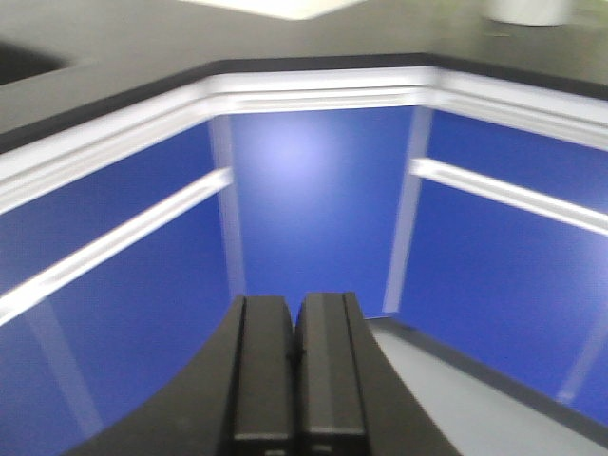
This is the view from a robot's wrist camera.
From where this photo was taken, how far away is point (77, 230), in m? Approx. 0.652 m
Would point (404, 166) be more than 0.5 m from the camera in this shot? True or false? True
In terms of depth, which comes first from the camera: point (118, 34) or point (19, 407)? Point (19, 407)
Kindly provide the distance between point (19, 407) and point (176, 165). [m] Approx. 0.433 m
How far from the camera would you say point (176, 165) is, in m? Approx. 0.756 m
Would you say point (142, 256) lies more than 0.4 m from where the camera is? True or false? True
